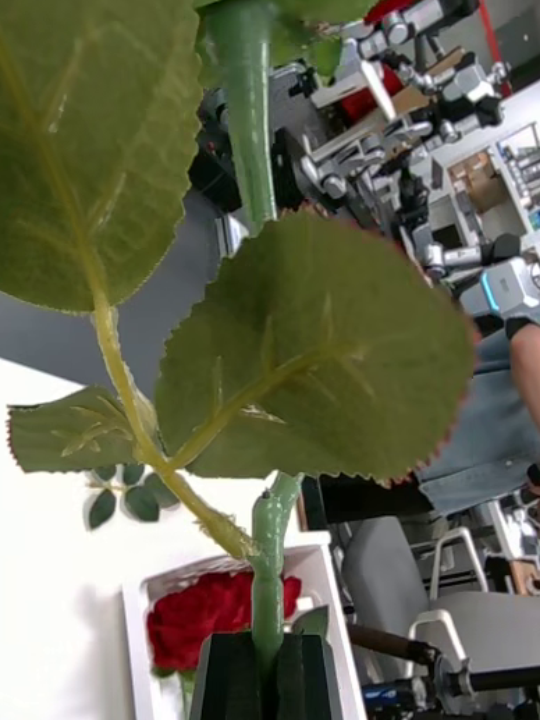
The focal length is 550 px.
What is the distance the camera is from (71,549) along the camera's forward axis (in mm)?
518

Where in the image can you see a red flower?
(267, 546)

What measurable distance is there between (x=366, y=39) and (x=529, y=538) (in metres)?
2.394

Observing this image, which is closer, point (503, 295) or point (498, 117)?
point (503, 295)

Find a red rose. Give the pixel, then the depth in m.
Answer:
[203,617], 0.514 m

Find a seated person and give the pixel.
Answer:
[530, 379]

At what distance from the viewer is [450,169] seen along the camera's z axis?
5766mm

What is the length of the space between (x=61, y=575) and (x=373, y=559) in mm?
1438

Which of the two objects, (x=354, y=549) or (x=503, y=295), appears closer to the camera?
(x=354, y=549)

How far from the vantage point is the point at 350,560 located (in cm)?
170.7

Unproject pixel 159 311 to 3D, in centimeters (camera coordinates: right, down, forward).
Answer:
(-42.2, -18.4, 209.4)

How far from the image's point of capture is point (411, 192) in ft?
5.990

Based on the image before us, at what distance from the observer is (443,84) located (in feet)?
11.403

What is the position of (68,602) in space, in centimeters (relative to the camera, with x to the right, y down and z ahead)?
(-18.6, 22.5, 49.5)

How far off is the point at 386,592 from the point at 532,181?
496.1 cm

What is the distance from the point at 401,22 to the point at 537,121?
13.084ft

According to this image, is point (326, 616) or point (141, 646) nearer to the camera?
point (141, 646)

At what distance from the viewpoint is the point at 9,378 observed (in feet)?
1.747

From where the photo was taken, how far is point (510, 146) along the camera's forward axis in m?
5.528

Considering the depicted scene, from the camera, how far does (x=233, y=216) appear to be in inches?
113.34
